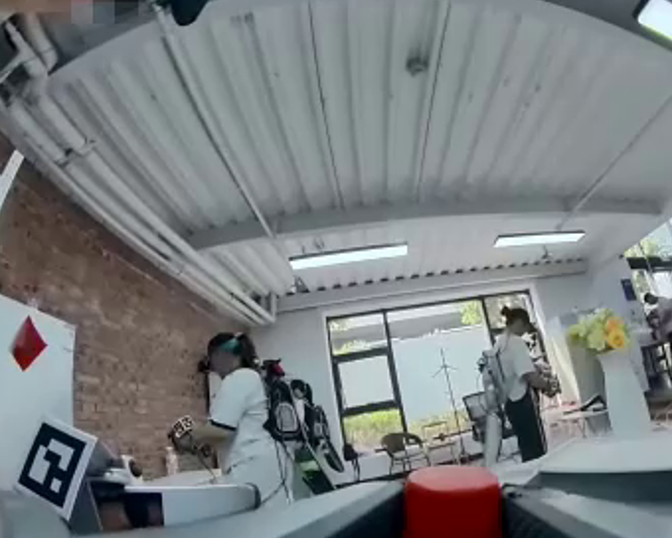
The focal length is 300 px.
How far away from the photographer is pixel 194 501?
0.19m

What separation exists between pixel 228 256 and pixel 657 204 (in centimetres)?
557.4

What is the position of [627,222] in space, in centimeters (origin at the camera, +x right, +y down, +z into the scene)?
(407.9, -94.3, 302.7)

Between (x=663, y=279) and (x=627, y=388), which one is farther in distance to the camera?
(x=663, y=279)

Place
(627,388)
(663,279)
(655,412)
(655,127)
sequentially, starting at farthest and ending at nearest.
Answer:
(663,279) > (655,412) > (655,127) > (627,388)

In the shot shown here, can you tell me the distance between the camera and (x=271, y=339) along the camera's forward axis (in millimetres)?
4783

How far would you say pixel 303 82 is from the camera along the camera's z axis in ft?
6.30

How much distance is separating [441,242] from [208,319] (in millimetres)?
3081

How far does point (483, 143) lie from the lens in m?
2.29

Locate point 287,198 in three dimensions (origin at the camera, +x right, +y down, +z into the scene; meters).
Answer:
(-0.458, -0.648, 2.952)

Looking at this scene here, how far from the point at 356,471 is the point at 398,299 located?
2.71m

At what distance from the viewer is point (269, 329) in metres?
4.86

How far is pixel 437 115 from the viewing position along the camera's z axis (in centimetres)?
210.7

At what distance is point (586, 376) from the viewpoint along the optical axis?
2.97 metres

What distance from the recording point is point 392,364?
4.43 m

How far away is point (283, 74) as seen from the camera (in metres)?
1.87

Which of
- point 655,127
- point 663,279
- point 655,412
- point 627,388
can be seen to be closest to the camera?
point 627,388

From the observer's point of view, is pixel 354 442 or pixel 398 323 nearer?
pixel 354 442

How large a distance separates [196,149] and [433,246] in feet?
9.33

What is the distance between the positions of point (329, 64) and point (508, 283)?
163.47 inches

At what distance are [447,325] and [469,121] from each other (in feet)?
10.59

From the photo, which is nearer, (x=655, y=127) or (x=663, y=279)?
(x=655, y=127)

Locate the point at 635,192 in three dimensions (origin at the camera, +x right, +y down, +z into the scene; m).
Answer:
(3.499, -1.195, 2.485)
